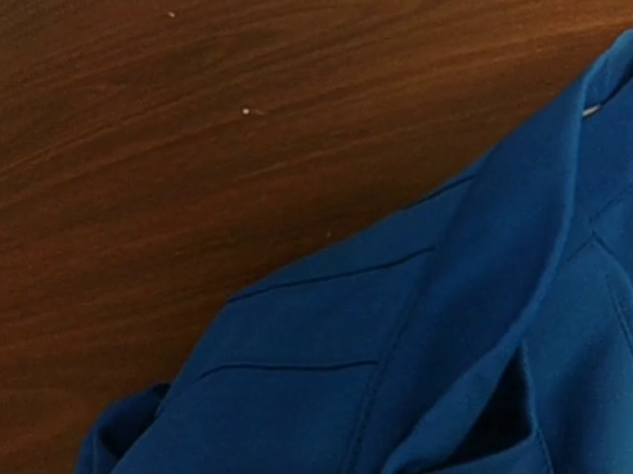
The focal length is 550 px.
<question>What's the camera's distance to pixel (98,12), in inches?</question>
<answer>14.4 in</answer>
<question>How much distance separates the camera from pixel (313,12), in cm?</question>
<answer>32.5 cm</answer>
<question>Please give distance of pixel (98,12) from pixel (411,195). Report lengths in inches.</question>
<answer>10.8 in</answer>
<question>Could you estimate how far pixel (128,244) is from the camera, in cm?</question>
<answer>28.5 cm</answer>
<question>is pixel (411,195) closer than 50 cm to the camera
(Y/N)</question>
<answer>Y</answer>
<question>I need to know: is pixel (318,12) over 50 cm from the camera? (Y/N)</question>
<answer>N</answer>
